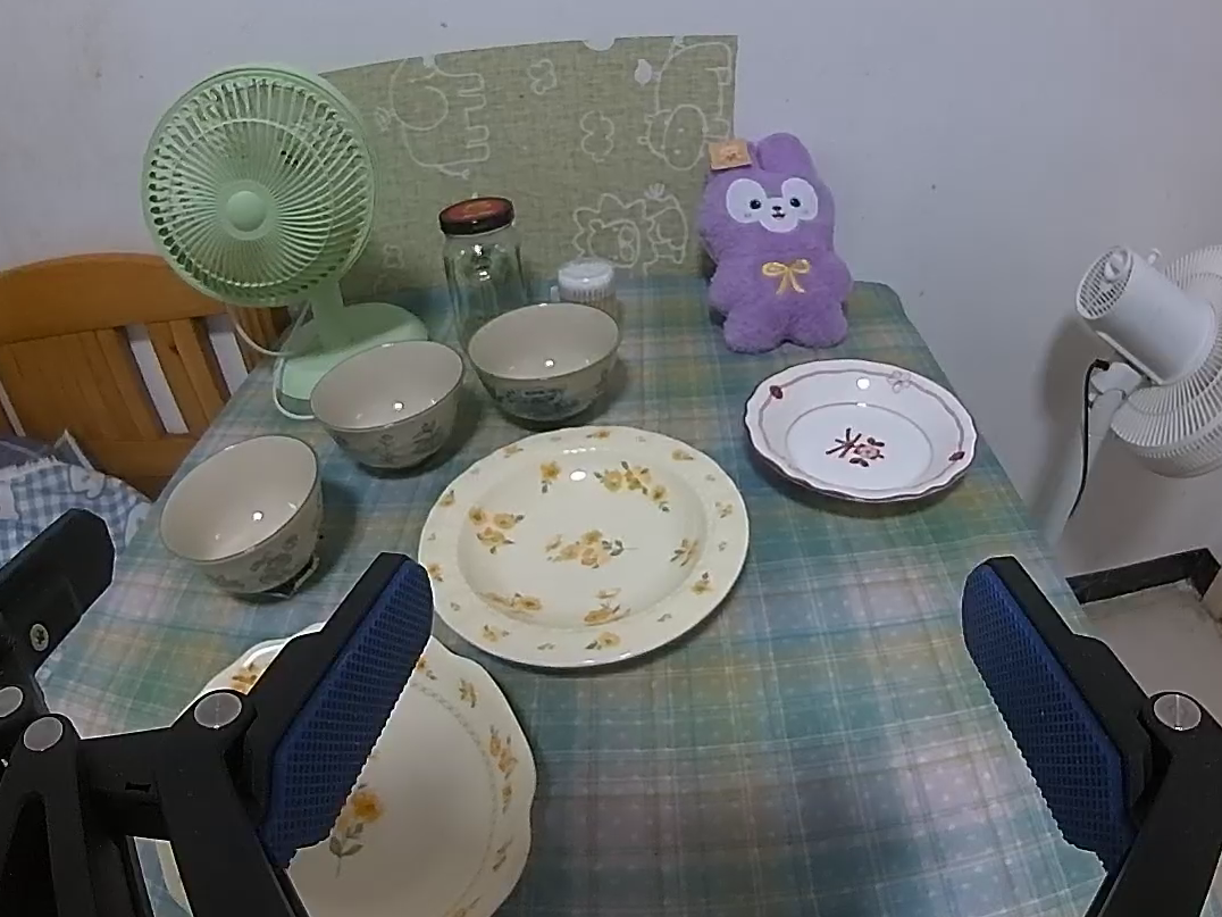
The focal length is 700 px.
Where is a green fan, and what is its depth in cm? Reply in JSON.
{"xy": [256, 186], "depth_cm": 45.5}
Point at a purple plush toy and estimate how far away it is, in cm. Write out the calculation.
Pixel: (767, 217)
Edges: (709, 252), (831, 236)
Span in the image = sqrt((831 - 709)^2 + (252 - 236)^2) = 123 px
Actual span ≈ 11.8 cm
Distance from the camera = focal length * actual span / span in the image = 700 * 11.8 / 123 = 67.2 cm
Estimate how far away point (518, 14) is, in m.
0.626
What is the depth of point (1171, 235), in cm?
78.7
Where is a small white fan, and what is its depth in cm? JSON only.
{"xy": [1202, 325], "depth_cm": 62.9}
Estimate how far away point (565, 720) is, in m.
0.338
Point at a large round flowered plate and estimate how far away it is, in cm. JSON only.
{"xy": [584, 545], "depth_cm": 44.5}
